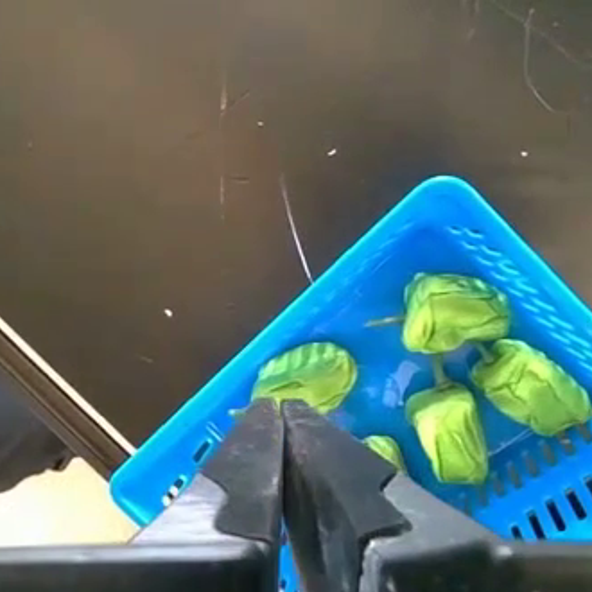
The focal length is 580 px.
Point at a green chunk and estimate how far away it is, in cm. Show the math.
Pixel: (533, 391)
Opposite edges: (488, 353), (571, 424)
Apparent size = √((571 − 488)² + (424 − 353)²) = 109 px
Physical size ≈ 3.6 cm
Depth = focal length × physical size / apparent size = 580 × 3.6 / 109 = 19.2 cm
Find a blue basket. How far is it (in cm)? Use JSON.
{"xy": [589, 485], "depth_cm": 18.6}
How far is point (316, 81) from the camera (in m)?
0.202
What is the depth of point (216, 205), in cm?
22.5
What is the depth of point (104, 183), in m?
0.234
